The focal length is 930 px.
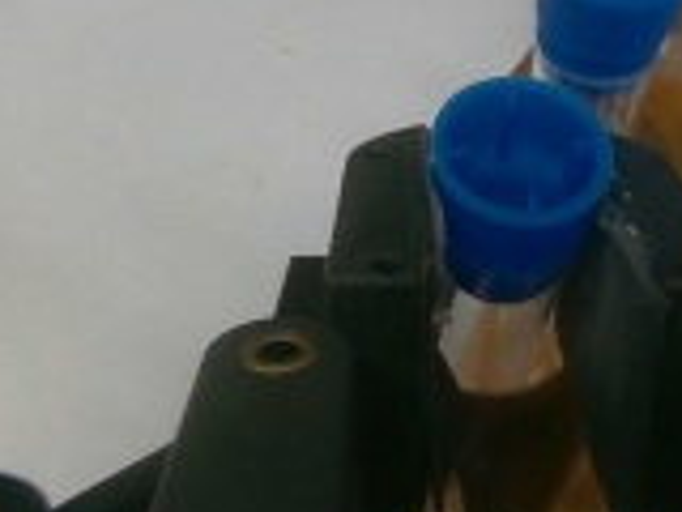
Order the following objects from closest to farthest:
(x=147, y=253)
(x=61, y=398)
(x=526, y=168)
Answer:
(x=526, y=168) → (x=61, y=398) → (x=147, y=253)

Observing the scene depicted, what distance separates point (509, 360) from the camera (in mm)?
92

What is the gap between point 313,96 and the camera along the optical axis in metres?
0.253

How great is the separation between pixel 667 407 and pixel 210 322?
0.149m

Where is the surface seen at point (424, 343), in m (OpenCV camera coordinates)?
(0.007, 0.007, 0.075)

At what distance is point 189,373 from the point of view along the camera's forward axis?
0.678 ft

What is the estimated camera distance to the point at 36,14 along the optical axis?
0.902ft

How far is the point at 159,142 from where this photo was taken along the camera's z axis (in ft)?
0.803

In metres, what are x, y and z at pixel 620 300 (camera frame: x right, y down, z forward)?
(0.024, 0.004, 0.077)

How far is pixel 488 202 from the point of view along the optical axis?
0.258ft

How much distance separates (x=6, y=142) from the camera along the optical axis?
0.246 m

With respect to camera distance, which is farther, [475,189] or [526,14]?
[526,14]

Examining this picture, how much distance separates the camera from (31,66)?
26.2cm

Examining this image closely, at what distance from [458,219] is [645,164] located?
0.074ft

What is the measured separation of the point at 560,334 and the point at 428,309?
2.0cm

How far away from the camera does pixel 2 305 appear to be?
218mm

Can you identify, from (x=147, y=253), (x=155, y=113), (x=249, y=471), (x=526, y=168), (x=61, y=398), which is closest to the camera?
(x=249, y=471)

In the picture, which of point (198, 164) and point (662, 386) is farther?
point (198, 164)

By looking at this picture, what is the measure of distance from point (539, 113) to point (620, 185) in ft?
0.040

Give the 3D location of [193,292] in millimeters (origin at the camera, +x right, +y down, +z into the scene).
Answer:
(-33, 8, 218)

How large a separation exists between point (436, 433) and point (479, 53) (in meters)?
0.198

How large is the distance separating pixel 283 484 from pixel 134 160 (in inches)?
7.60

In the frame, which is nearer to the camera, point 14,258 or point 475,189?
point 475,189
